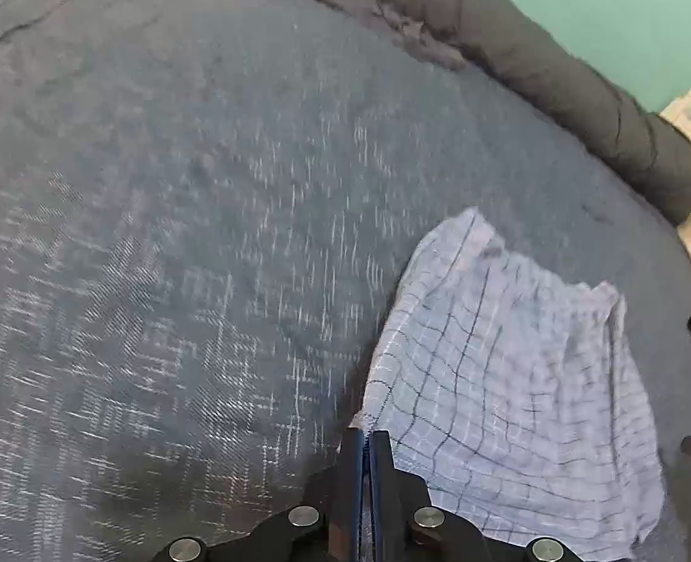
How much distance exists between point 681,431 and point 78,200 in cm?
67.7

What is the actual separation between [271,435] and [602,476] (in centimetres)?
26.2

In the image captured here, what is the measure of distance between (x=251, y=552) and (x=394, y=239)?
0.216 m

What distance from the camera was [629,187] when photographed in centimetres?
84.3

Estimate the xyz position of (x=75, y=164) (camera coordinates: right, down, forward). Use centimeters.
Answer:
(-15.2, -7.2, 17.2)

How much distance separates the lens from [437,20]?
0.614 metres

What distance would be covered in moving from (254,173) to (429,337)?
0.142 meters

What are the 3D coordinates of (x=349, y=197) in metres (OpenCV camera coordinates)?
(0.002, -0.057, 0.256)

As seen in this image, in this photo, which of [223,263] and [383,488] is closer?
[383,488]

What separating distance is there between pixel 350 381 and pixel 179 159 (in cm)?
16.1

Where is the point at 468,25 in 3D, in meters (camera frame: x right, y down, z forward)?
(0.235, -0.530, 0.629)

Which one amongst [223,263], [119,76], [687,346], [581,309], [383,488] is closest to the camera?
[383,488]

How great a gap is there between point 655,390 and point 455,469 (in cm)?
38.8

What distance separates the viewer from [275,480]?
0.141 metres

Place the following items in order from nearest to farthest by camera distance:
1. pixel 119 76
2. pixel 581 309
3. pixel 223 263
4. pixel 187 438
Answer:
1. pixel 187 438
2. pixel 223 263
3. pixel 119 76
4. pixel 581 309

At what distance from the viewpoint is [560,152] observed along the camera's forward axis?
0.650 m

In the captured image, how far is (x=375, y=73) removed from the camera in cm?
41.3

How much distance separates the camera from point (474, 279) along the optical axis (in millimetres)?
248

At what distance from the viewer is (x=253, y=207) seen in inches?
8.33

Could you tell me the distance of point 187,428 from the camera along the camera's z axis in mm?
135

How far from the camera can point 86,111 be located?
0.196m

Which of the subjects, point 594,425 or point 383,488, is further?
point 594,425
